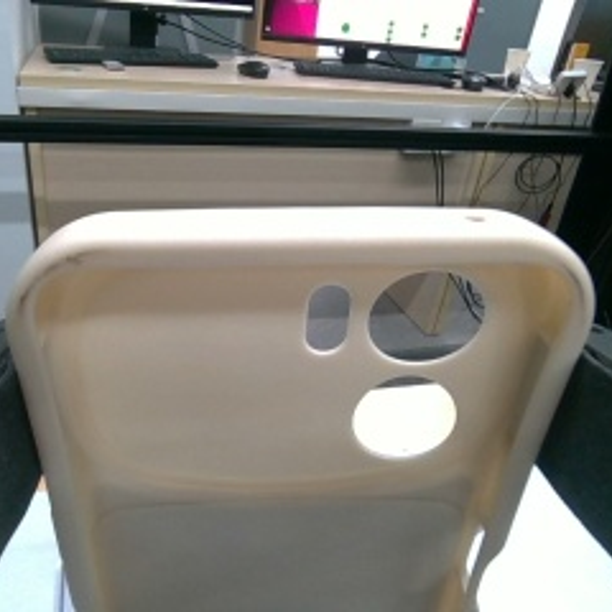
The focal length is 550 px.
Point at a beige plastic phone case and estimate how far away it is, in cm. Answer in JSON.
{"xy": [233, 506], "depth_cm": 8.7}
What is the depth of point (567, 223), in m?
1.348
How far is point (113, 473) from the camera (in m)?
0.083
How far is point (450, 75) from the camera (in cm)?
161.8
